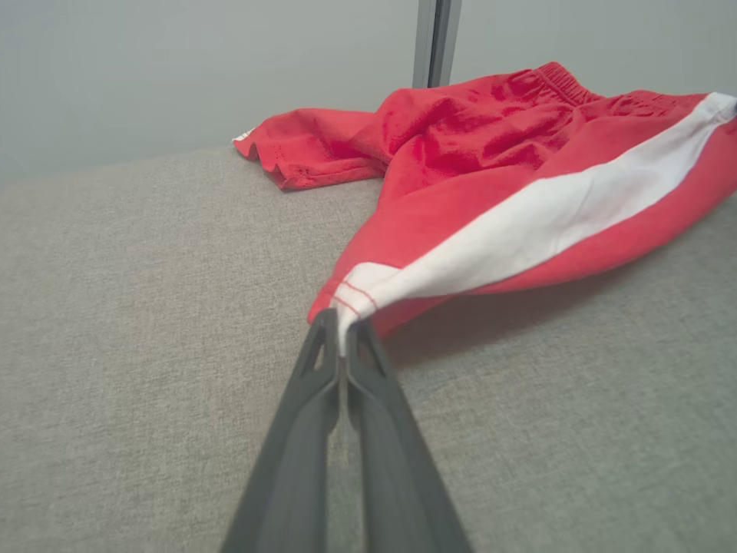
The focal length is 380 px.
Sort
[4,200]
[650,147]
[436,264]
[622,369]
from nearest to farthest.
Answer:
[436,264]
[622,369]
[650,147]
[4,200]

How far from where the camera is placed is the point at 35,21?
410 mm

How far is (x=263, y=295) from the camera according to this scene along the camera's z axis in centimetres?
18.0

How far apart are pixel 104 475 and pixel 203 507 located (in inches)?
1.51

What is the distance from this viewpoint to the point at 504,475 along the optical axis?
12.8cm

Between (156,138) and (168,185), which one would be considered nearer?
(168,185)

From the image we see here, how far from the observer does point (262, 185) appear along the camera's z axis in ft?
0.859

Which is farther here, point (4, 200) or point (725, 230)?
point (4, 200)

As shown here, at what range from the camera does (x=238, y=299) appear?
17.9 centimetres

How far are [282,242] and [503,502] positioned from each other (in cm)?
15.5

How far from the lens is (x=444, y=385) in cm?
14.8

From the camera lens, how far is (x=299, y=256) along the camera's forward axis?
20.0cm

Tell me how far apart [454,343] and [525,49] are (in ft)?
2.222

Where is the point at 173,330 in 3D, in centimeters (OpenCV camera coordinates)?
(-8.7, 2.4, 16.6)

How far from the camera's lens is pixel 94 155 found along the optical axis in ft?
1.733

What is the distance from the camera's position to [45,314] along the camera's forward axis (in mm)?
174

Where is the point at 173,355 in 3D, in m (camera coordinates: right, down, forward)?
(-0.082, 0.033, 0.156)

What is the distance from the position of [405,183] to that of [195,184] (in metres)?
0.156

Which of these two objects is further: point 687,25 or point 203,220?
point 687,25

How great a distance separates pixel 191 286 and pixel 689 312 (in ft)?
0.771

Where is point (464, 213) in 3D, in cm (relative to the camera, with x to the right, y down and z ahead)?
(4.0, -2.6, 16.1)

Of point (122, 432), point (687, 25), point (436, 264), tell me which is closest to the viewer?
point (436, 264)

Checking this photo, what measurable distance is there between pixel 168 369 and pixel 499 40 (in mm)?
704
